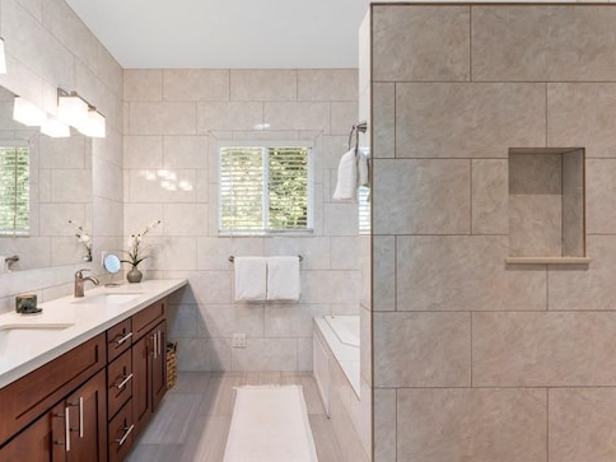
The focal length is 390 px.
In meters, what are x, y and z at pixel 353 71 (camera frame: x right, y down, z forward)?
(0.38, -1.39, 3.48)

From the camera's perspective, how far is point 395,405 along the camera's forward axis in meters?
1.49

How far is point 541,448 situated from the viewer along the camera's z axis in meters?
1.55

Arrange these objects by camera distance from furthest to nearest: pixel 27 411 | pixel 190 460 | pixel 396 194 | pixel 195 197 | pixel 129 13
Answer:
1. pixel 195 197
2. pixel 129 13
3. pixel 190 460
4. pixel 396 194
5. pixel 27 411

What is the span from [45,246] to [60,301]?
0.35m

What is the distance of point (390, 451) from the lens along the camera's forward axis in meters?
1.49

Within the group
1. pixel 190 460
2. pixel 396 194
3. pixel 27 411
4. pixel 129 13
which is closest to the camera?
pixel 27 411

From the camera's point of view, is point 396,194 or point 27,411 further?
point 396,194

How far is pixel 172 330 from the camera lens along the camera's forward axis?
10.9 ft

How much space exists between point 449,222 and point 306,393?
2.03 metres

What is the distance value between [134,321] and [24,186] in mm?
918

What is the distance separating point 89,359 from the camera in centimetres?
155

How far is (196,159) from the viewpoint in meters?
3.35

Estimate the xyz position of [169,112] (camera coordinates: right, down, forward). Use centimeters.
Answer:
(-122, -104, 333)

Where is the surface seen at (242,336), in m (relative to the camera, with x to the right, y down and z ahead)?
(-0.58, 0.92, 3.37)

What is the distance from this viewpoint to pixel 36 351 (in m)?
1.17

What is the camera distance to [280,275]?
3268 millimetres

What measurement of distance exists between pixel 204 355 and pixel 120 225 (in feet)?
4.41

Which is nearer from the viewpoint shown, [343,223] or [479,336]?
[479,336]

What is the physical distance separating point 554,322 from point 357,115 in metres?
2.39

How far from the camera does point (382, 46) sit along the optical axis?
1.47 m

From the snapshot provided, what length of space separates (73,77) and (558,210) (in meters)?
2.83

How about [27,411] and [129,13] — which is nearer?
[27,411]
